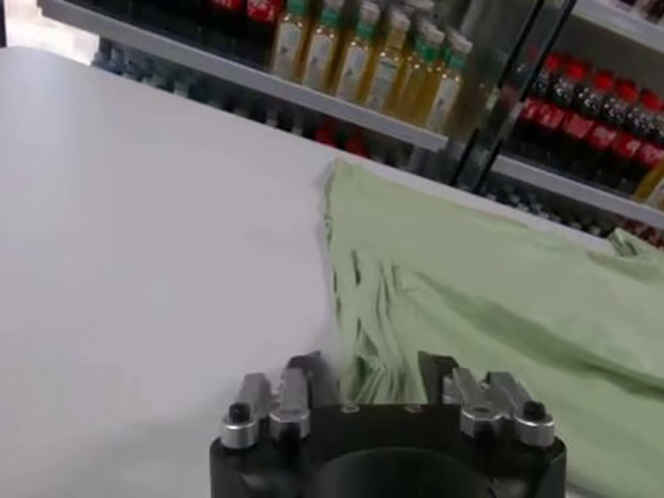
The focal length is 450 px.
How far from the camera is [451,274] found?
13.71 inches

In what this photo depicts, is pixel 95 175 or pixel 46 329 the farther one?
pixel 95 175

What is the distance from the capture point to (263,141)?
17.88 inches

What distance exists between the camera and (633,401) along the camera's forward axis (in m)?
0.287

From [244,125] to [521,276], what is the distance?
0.314 metres

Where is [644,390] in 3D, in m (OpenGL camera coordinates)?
(0.217, -0.098, -0.299)

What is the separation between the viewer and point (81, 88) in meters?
0.418

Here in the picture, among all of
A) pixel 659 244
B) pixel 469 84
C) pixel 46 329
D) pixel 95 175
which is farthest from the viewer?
pixel 659 244

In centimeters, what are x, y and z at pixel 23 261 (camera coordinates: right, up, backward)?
(-15.6, -0.7, -22.8)

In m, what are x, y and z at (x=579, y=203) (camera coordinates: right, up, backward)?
(0.741, 0.135, -1.309)

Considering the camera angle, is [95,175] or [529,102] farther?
[529,102]

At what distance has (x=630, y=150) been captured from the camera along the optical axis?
103.7 centimetres

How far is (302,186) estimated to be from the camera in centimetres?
39.9

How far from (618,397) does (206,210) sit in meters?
0.306

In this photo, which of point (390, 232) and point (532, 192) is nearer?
point (390, 232)

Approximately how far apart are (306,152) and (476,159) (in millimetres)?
594

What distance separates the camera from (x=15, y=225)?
247 millimetres

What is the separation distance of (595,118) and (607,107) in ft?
0.109

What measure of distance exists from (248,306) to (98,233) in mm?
99

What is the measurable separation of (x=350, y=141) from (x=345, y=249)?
84.6 centimetres

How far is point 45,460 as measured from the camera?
15.7 cm

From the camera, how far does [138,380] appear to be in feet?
0.636

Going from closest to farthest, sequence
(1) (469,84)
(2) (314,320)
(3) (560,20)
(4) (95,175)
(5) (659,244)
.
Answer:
(2) (314,320)
(4) (95,175)
(3) (560,20)
(1) (469,84)
(5) (659,244)
